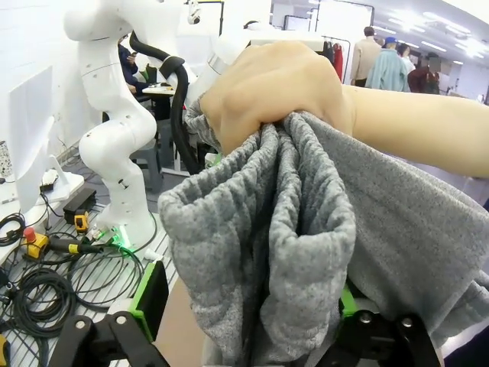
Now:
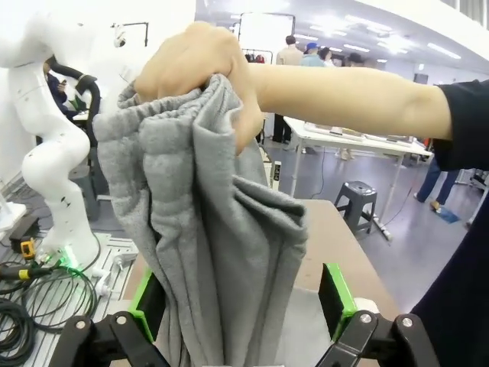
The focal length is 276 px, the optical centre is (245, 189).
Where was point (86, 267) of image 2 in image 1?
[139, 248]
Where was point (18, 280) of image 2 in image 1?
[67, 253]
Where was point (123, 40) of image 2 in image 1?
[197, 18]
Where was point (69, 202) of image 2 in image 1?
[128, 184]
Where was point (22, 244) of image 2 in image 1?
[76, 217]
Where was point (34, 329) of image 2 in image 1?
[76, 304]
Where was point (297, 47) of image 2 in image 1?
[375, 39]
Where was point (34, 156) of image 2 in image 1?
[93, 136]
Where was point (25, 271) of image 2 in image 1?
[75, 246]
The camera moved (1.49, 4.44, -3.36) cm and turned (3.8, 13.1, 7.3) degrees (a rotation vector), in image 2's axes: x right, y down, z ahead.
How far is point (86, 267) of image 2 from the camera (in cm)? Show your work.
Same point in image 1: (139, 248)
Lens distortion: too large to triangulate
Depth ≈ 71.4 cm
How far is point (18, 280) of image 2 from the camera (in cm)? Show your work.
Same point in image 1: (67, 253)
Lens distortion: too large to triangulate
Depth ≈ 58.8 cm
